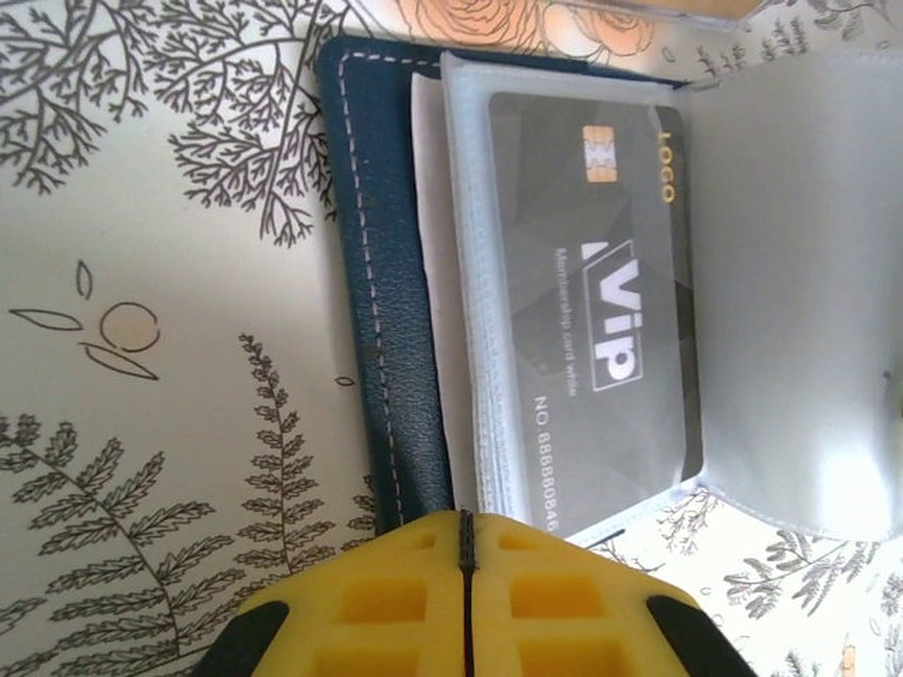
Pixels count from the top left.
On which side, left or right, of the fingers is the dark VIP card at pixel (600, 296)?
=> Right
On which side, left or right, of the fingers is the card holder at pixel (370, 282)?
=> Left
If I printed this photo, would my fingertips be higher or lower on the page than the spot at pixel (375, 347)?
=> Lower
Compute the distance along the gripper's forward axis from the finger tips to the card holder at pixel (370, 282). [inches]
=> About 0.7 inches
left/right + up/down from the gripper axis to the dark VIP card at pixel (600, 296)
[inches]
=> Right 1.1 inches, up 1.2 inches
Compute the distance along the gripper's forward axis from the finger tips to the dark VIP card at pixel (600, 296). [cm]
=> About 3.5 centimeters
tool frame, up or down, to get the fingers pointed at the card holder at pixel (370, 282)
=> Up
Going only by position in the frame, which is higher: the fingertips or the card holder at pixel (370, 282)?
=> The card holder at pixel (370, 282)
